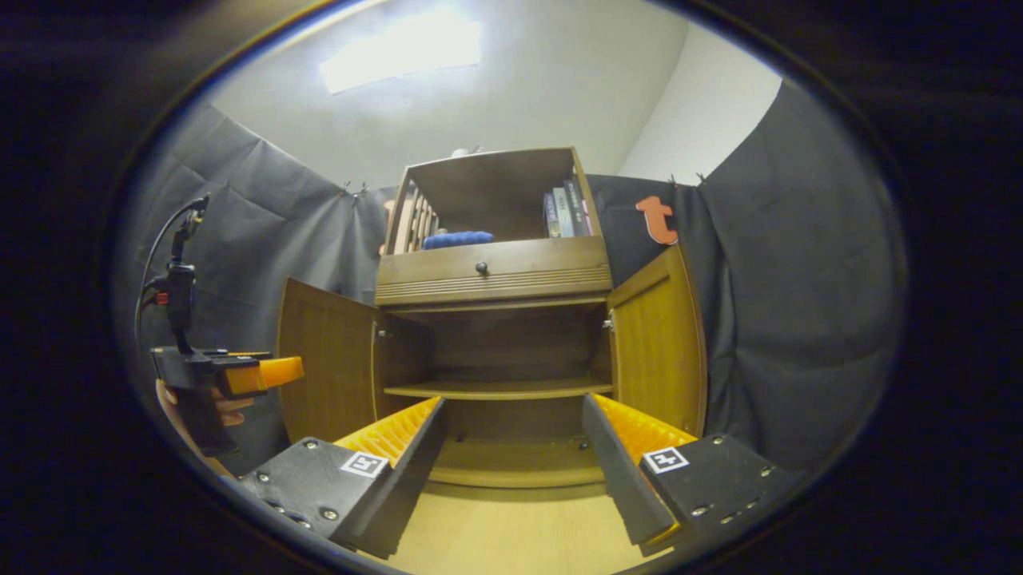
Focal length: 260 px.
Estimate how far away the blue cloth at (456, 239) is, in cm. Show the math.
True size ~ 17.9 cm
Endpoints: (423, 243), (492, 235)
Apparent size = sqrt((492 - 423)**2 + (243 - 235)**2) = 69 px
Depth = focal length * true size / apparent size = 260 * 17.9 / 69 = 67.4 cm
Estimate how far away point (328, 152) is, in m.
1.656
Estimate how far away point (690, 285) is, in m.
0.249
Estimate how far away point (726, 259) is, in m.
0.896
